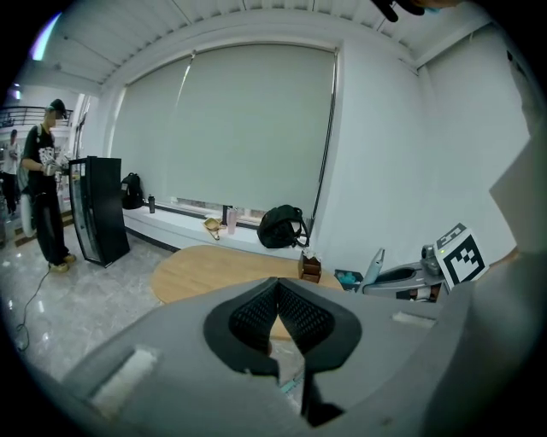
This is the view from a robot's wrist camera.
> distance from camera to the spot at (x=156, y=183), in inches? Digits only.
49.4
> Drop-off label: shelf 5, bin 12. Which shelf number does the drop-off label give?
The label gives shelf 5.
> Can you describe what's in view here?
The view is a bright indoor room with white walls, a shiny grey floor and a large window covered by a pale blind. A light wooden table stands near the window ledge, which has bags and a few other items on it. People stand on the left near a tall black cabinet, and a black-and-white square marker is on the right.
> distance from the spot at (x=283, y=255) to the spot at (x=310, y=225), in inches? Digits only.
16.7
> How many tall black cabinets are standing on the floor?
One.
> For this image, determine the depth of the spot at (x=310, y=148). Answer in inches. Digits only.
42.4
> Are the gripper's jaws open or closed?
Closed or nearly closed at the tips.
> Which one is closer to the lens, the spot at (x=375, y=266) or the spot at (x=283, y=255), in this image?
spot at (x=375, y=266)
